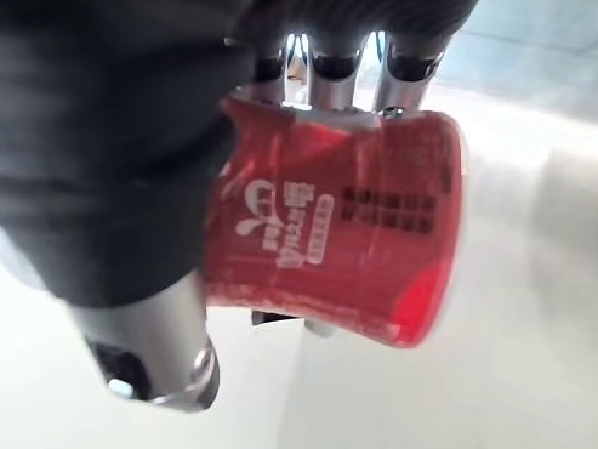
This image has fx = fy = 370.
The spot at pixel (171, 211) vs the red tub at pixel (337, 243), which is nearer the lens?
The spot at pixel (171, 211).
If I'm looking through this camera, how far away is the spot at pixel (450, 232)?
~3.5 in.
What's the camera's distance to the spot at pixel (420, 13)?
~3.4 in.
Could you tell me how far apart the red tub at pixel (337, 243) and the spot at pixel (212, 18) really are?
~2.2 in.
